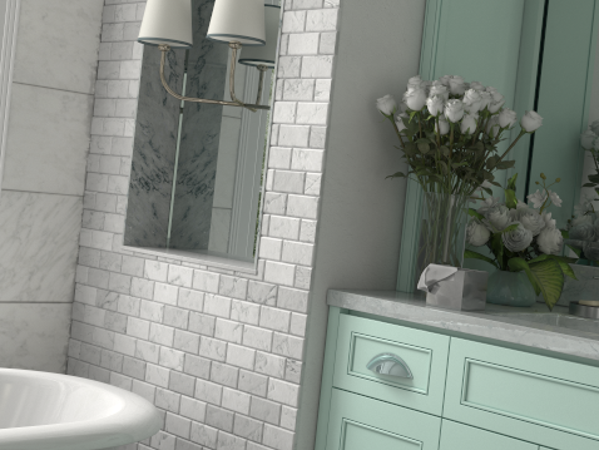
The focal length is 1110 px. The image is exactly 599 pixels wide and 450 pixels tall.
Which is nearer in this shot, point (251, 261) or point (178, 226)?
point (251, 261)

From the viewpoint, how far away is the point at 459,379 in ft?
9.30

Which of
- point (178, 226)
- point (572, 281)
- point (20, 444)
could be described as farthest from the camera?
point (178, 226)

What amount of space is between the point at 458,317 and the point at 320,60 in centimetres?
85

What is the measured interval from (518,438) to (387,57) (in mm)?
1195

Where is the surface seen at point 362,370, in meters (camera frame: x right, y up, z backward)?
(0.18, -0.40, -3.08)

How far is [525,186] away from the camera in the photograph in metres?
3.57

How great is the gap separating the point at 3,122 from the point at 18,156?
13cm

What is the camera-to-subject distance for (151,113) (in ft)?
12.6

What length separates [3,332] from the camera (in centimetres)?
384

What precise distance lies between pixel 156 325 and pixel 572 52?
1599 millimetres

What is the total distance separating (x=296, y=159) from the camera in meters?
3.21

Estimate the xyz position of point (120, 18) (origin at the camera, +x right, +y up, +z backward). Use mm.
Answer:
(-629, 729, -3903)

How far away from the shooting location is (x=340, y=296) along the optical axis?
3.15 meters

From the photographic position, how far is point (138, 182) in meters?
3.83

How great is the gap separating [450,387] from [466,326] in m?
0.17

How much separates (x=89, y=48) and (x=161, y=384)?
1.24 metres

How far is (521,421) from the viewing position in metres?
2.69

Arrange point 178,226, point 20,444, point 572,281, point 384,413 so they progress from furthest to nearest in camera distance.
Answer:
point 178,226 > point 572,281 > point 384,413 > point 20,444

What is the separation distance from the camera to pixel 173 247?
12.8 ft

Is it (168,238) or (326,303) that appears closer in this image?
(326,303)

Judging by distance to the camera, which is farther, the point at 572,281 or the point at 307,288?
the point at 572,281

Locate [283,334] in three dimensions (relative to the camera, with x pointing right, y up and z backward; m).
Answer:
(-0.04, -0.31, -3.21)
